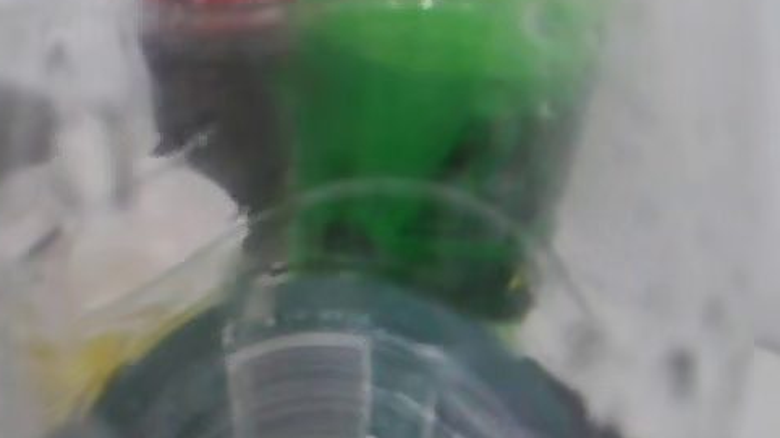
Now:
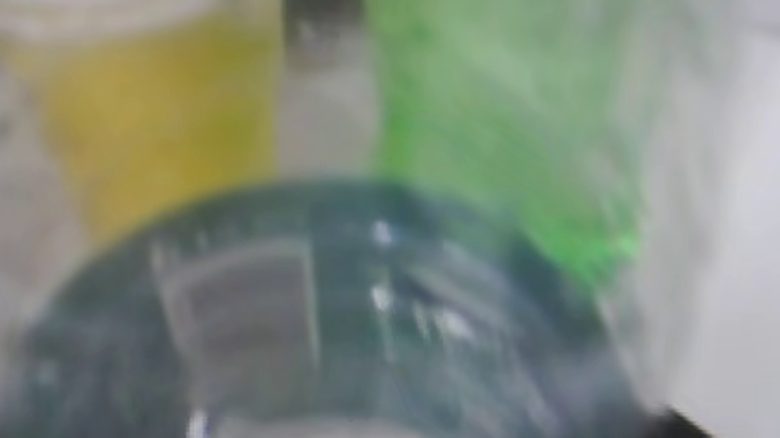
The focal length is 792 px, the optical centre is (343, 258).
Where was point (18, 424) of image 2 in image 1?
on the gripper
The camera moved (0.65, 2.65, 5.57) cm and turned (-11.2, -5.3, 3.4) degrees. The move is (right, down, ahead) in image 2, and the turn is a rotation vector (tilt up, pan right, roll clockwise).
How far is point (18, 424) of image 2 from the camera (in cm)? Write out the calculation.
Match in image 1: it moves with the camera, so can't triangulate
Estimated depth ≈ 9.9 cm
